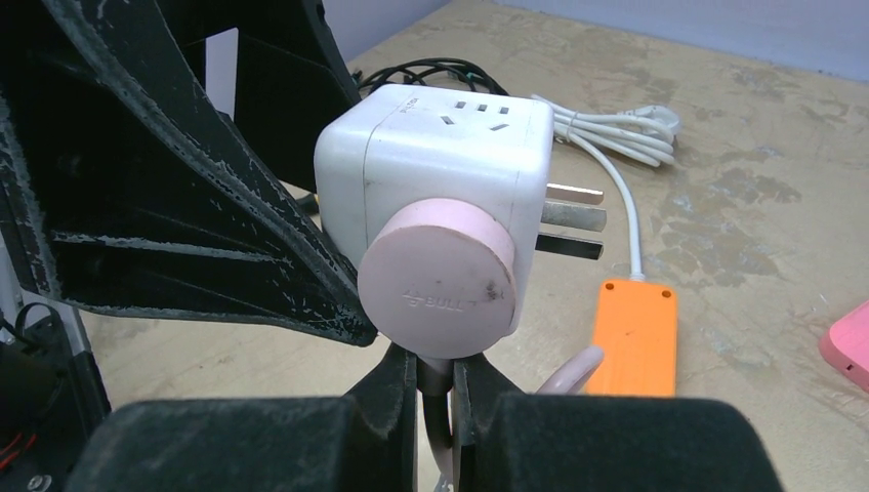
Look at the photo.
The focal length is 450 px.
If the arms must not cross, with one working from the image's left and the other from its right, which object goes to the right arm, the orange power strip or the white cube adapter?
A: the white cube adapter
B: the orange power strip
B
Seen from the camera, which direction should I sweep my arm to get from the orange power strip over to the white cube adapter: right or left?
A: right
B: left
B
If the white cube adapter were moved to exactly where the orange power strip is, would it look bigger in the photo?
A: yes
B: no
B
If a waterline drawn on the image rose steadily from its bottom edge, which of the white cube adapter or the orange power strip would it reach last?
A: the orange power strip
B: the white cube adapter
B
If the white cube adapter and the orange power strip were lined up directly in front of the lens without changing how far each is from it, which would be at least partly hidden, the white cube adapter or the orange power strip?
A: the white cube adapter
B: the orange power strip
B
